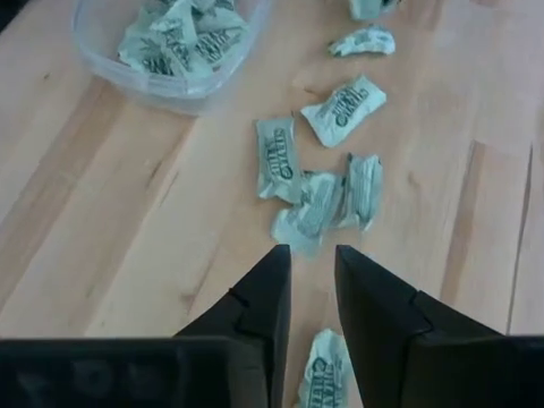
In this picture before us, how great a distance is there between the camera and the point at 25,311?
7.59 inches

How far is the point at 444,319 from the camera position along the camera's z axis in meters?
0.062

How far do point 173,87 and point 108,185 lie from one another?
68mm

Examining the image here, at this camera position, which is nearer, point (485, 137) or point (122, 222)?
point (122, 222)

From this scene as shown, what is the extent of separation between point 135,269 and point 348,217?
0.122 metres

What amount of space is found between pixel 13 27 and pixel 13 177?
0.107 meters

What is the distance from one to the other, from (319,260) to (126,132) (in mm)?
141

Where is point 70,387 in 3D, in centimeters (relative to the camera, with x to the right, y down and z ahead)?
(-1.9, 1.8, 3.6)

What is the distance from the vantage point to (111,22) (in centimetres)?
25.4

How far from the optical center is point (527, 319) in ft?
0.701

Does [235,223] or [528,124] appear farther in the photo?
[528,124]

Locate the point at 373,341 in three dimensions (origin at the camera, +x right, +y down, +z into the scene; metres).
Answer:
(0.020, 0.027, 0.073)

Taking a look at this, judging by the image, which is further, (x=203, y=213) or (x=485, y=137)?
(x=485, y=137)

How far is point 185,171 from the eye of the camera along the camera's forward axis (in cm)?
22.5

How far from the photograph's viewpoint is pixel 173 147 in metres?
0.229

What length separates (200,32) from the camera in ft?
0.797

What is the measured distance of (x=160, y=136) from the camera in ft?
0.756

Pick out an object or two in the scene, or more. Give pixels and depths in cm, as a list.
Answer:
- bin (170, 45): 22.0 cm
